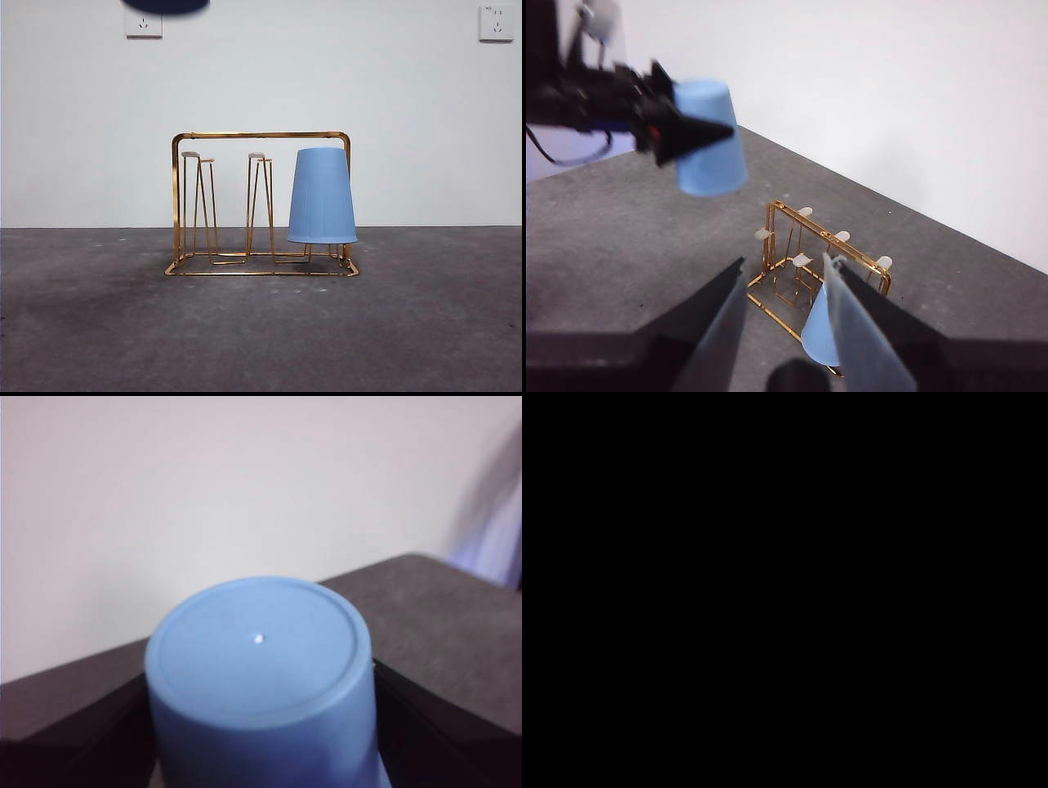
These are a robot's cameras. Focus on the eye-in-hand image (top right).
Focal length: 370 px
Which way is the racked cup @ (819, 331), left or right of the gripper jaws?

right

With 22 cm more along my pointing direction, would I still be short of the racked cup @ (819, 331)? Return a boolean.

true

